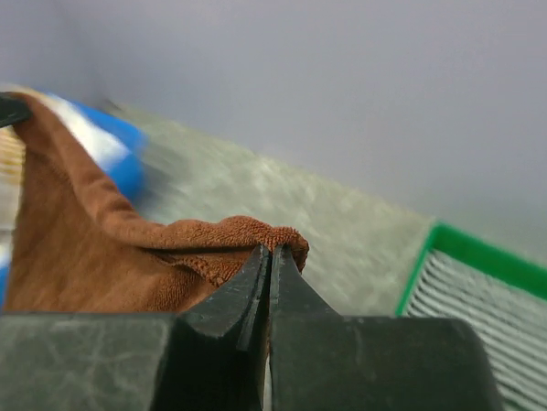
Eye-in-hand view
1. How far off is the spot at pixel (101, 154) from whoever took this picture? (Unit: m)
Approximately 0.646 meters.
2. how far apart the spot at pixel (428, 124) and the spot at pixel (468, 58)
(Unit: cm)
I'd say 11.2 centimeters.
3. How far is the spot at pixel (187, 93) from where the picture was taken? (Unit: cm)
Estimated at 75.2 centimeters.
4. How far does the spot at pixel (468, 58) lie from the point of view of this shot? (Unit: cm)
It's 42.8 centimeters away.
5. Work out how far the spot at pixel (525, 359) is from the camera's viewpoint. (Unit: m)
It's 0.482 meters away.
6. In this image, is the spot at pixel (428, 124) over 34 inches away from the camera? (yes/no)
no
